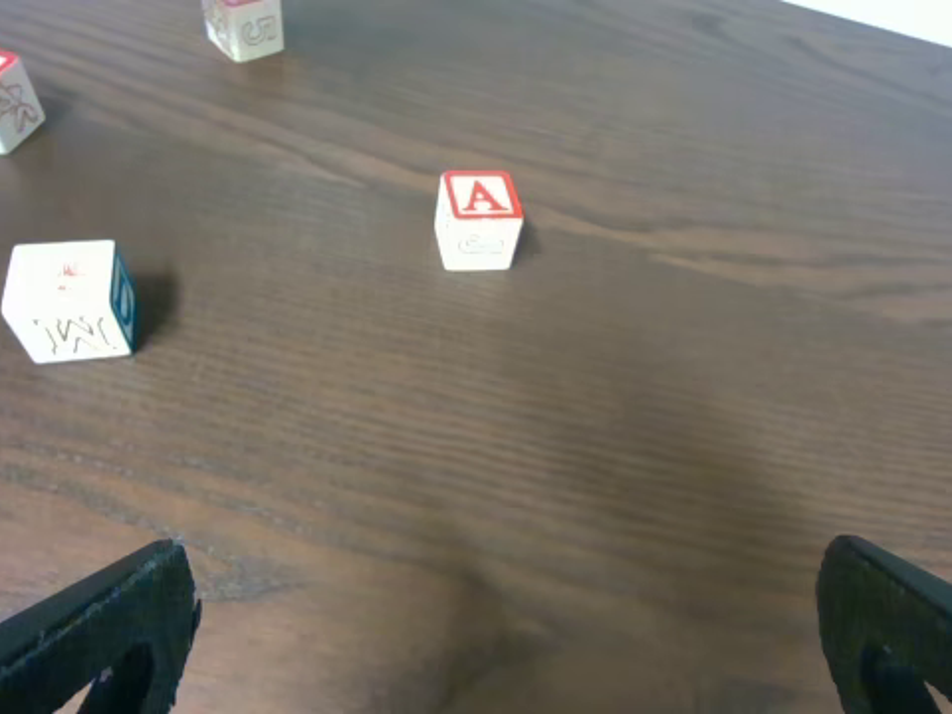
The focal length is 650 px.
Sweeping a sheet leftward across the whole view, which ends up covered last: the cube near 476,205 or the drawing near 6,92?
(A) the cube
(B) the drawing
B

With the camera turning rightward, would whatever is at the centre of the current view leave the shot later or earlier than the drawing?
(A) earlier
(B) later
B

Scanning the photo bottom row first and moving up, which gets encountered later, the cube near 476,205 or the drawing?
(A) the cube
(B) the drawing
B

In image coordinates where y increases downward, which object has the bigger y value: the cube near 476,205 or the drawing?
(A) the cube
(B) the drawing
A

